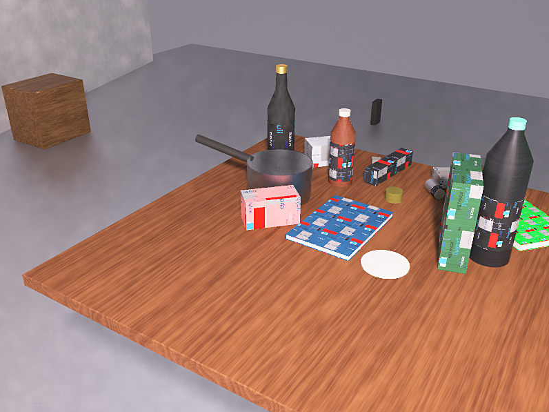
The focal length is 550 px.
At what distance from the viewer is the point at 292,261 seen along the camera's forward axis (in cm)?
118.5

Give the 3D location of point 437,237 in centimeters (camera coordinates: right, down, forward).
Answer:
(37.6, 7.3, 127.3)

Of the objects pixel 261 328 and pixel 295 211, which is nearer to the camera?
pixel 261 328

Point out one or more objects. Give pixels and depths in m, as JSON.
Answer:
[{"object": "box", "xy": [387, 166], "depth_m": 1.523}, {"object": "battery", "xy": [434, 189], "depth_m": 1.430}, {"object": "bottle", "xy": [342, 151], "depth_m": 1.454}, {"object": "cap", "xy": [394, 194], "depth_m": 1.409}]

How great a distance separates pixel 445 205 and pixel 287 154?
47.4 cm

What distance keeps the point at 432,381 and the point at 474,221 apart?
353 millimetres

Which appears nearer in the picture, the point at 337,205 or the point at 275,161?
the point at 337,205

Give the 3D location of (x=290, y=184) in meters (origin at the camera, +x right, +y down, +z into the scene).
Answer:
(0.040, -0.053, 1.358)

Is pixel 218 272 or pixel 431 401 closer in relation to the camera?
pixel 431 401

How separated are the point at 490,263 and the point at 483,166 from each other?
0.321 meters

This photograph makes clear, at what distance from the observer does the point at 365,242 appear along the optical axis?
125.0cm

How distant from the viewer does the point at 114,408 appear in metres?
1.984

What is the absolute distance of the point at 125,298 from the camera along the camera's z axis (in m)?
1.069

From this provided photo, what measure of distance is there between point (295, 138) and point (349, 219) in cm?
57.0

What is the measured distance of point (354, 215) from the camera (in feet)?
4.387

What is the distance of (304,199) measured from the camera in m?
1.408

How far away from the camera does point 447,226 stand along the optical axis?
3.632 ft

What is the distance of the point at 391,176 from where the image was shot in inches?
61.36
